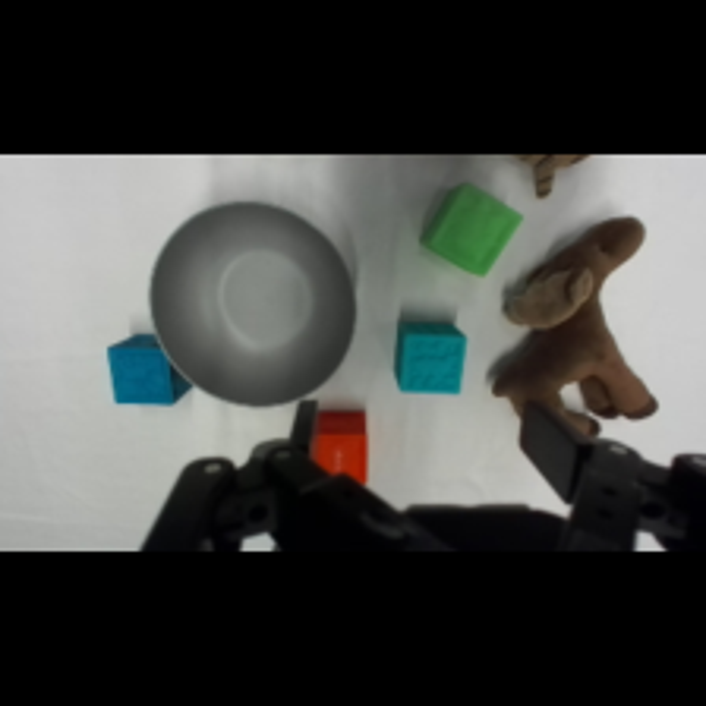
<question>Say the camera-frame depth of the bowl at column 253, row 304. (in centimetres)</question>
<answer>38.3 centimetres from the camera.</answer>
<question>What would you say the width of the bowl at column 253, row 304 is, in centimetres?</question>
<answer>It measures about 17.4 centimetres.</answer>
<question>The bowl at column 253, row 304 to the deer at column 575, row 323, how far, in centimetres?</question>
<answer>It comes to 30.1 centimetres.</answer>
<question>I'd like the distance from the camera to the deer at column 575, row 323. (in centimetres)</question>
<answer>Approximately 33.8 centimetres.</answer>
